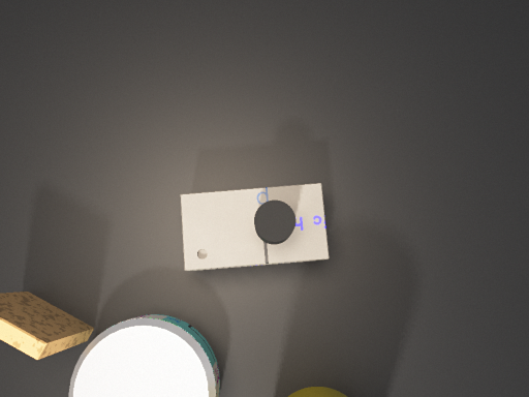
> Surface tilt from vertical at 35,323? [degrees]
0
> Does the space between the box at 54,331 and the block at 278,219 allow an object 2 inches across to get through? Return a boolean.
true
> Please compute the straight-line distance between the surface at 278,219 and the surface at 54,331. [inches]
5
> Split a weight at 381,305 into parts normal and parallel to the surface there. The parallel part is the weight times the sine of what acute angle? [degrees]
0
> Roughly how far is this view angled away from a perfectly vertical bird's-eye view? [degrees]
9
